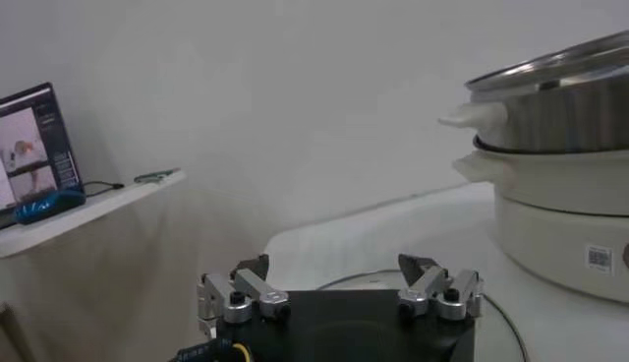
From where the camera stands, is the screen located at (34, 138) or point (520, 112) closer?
point (520, 112)
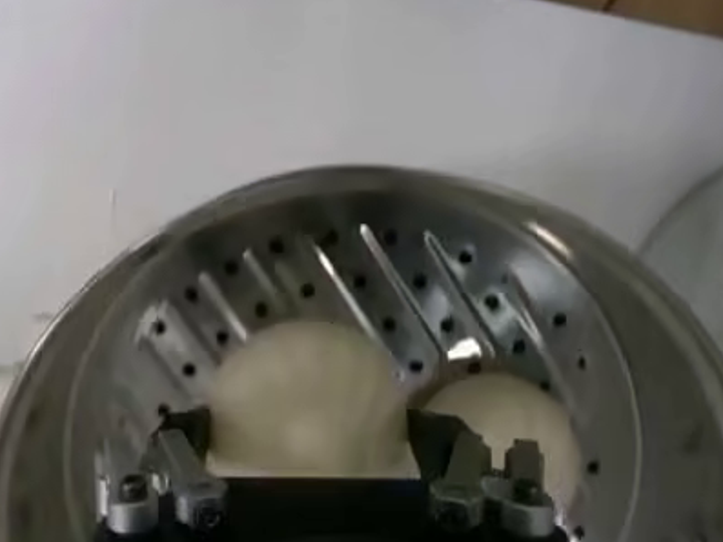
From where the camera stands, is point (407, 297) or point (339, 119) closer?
point (407, 297)
